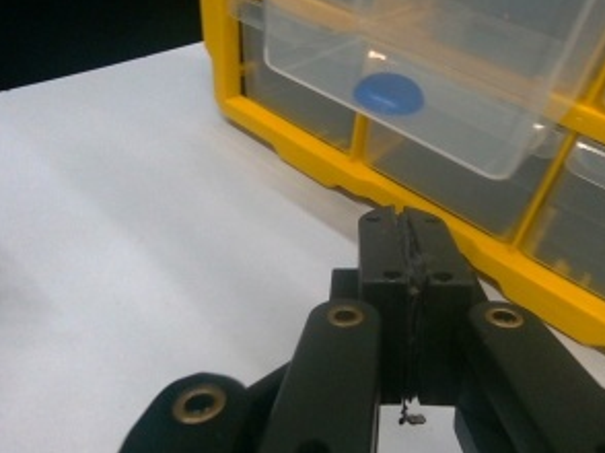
**The small blue disc width in cm?**
1.4

**From this vantage point, how far off is the small blue disc in cm?**
16.0

